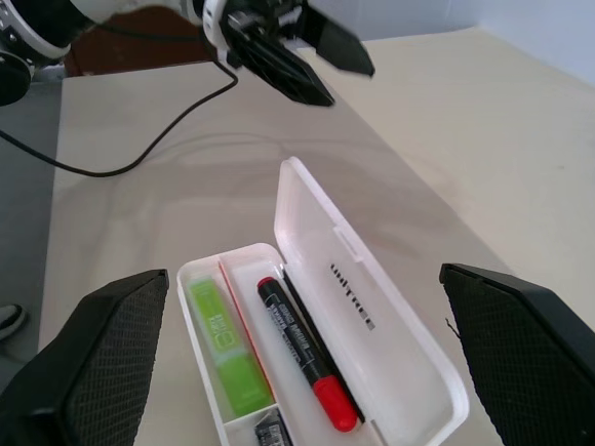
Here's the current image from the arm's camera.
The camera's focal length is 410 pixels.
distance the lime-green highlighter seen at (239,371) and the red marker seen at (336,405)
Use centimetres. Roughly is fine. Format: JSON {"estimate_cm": 7}
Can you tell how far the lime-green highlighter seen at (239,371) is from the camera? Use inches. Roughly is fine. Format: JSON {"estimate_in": 11}
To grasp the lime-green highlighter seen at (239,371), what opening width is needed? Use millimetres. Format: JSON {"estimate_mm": 25}
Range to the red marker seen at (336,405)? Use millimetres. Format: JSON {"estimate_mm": 261}
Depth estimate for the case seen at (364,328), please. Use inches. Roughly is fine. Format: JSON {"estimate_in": 10}
